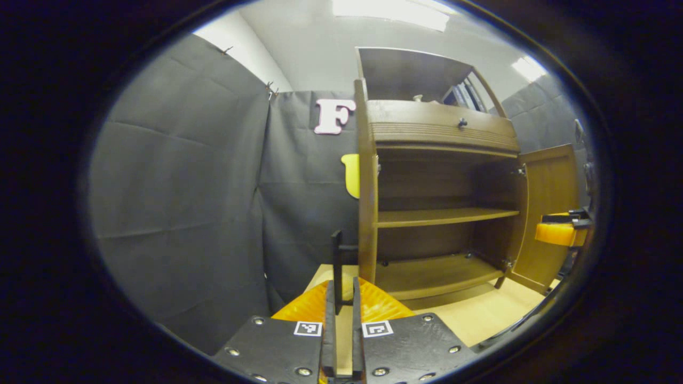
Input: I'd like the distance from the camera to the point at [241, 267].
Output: About 68 centimeters
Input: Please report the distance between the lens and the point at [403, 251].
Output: About 77 centimeters
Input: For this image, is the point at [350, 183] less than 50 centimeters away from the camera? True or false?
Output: False
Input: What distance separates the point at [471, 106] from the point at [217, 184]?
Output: About 127 centimeters
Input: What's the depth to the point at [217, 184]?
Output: About 65 centimeters
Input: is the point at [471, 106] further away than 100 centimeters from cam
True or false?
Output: False
